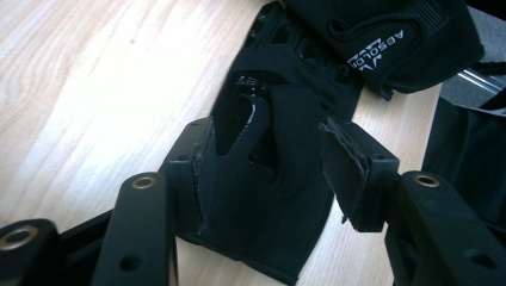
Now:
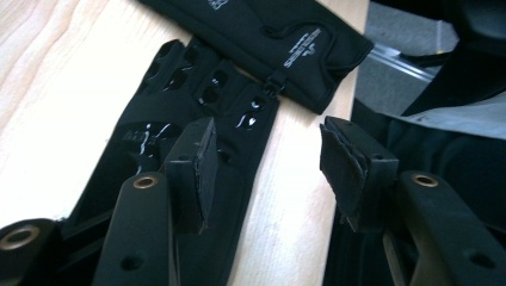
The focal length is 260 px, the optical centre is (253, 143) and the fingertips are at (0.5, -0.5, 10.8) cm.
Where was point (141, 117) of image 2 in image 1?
[251, 66]
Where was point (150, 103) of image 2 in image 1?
[259, 54]
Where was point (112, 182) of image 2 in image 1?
[233, 120]
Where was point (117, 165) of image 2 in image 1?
[234, 104]
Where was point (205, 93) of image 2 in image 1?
[305, 50]
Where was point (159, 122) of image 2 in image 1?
[268, 71]
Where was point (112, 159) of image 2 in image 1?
[228, 100]
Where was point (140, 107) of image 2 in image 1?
[249, 58]
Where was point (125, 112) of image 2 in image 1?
[236, 61]
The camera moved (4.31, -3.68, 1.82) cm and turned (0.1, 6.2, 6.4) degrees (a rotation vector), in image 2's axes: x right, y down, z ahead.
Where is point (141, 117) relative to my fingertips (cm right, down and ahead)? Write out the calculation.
In image 1: (251, 66)
Lens distortion: small
Corrected for the turn = (251, 66) rotated by (-0.1, -6.2, -6.4) degrees = (214, 68)
Parallax in x = 214 − 141 = 73 px
Pixels from centre = 214 − 253 = -39 px
Depth = (focal length × move right − pixels from centre × move ahead) ÷ parallax = (260 × 4.31 − (-39) × 1.82) ÷ 73 = (1120.6 − (-70.98)) ÷ 73 = 1191.58 ÷ 73 = 16.3 cm
Right of the camera = (x − centre x) × depth ÷ focal length = (141 − 253) × 16.3 ÷ 260 = -7.0 cm
Down from the camera = (y − centre y) × depth ÷ focal length = (117 − 143) × 16.3 ÷ 260 = -1.6 cm
From the fingertips = (right, down, depth) − fingertips = (-7.0, -1.6, 16.3) − (0.5, -0.5, 10.8) = (-7.5, -1.1, 5.5) cm
Is that point where the fingertips would close? no
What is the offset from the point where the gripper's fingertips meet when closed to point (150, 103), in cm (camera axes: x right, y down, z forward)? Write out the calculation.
In image 1: (259, 54)
Lens distortion: small
Corrected for the turn = (259, 54) rotated by (-0.1, -6.2, -6.4) degrees = (221, 55)
Parallax in x = 221 − 150 = 71 px
Pixels from centre = 221 − 253 = -32 px
Depth = (focal length × move right − pixels from centre × move ahead) ÷ parallax = (260 × 4.31 − (-32) × 1.82) ÷ 71 = (1120.6 − (-58.24)) ÷ 71 = 1178.84 ÷ 71 = 16.6 cm
Right of the camera = (x − centre x) × depth ÷ focal length = (150 − 253) × 16.6 ÷ 260 = -6.6 cm
Down from the camera = (y − centre y) × depth ÷ focal length = (103 − 143) × 16.6 ÷ 260 = -2.6 cm
From the fingertips = (right, down, depth) − fingertips = (-6.6, -2.6, 16.6) − (0.5, -0.5, 10.8) = (-7.1, -2.1, 5.8) cm
Is that point where the fingertips would close? no
